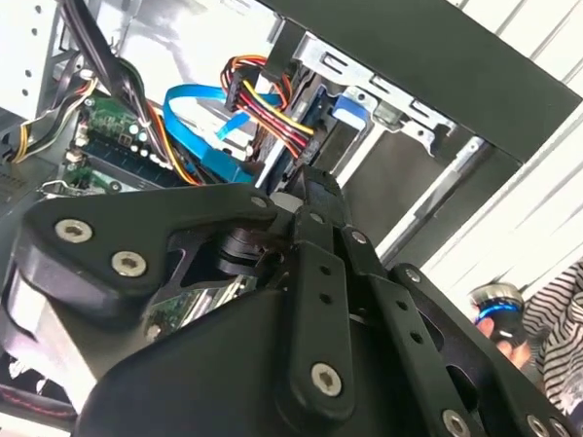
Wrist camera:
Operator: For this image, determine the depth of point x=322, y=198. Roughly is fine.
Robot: 159 millimetres
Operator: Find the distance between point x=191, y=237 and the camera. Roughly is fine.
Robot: 98 millimetres
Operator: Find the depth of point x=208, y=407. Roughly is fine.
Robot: 61 millimetres
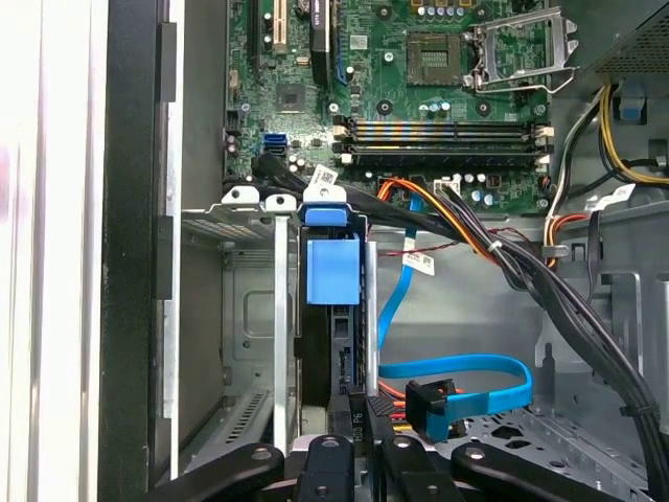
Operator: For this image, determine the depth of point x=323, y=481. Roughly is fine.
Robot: 91 millimetres
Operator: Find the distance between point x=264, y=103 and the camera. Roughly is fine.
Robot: 312 millimetres
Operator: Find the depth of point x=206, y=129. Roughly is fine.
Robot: 254 millimetres
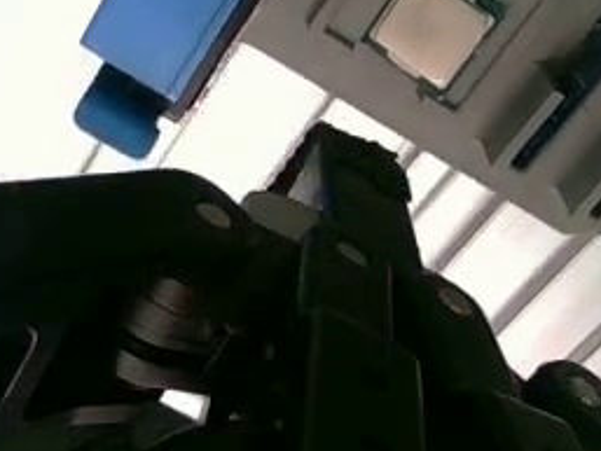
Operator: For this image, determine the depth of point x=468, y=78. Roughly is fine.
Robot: 324 millimetres
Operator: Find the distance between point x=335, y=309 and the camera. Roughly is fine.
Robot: 111 millimetres
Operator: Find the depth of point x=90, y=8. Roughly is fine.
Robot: 333 millimetres
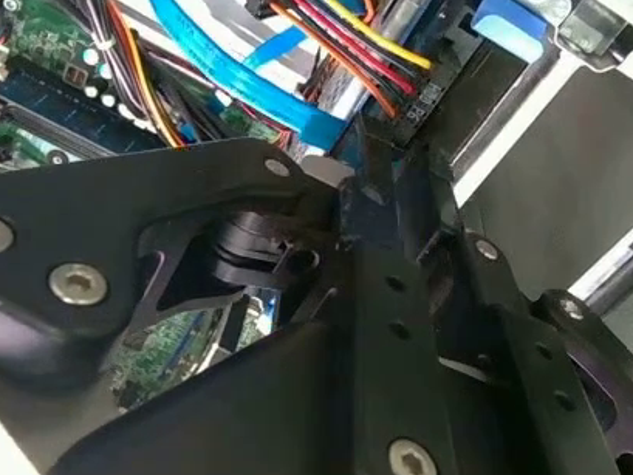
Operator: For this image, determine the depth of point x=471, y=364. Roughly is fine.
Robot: 104 millimetres
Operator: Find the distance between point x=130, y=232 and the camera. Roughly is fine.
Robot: 85 millimetres
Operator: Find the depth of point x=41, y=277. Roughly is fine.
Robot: 73 millimetres
